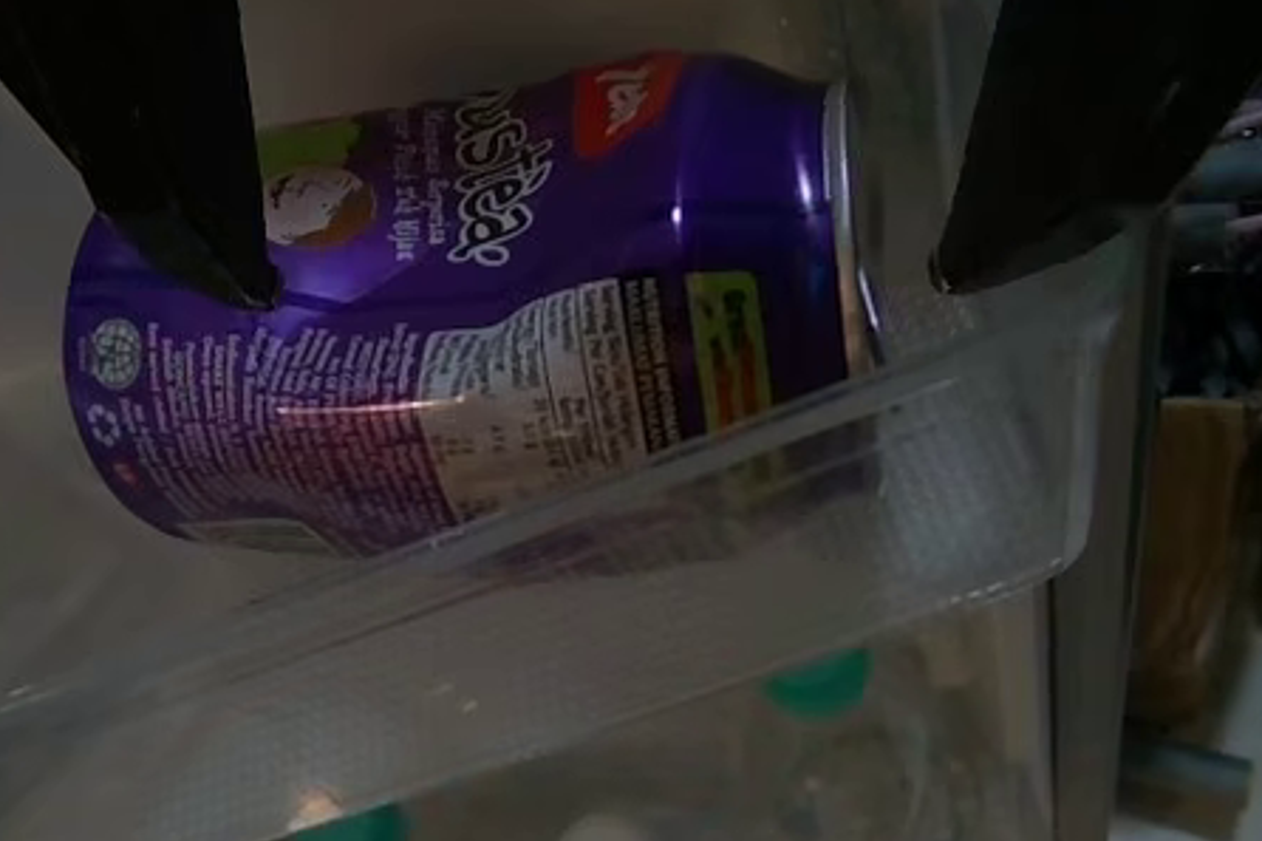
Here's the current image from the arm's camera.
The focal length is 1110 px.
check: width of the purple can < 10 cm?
Yes.
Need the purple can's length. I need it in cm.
Roughly 10 cm.
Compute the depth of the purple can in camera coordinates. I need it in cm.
Roughly 12 cm.
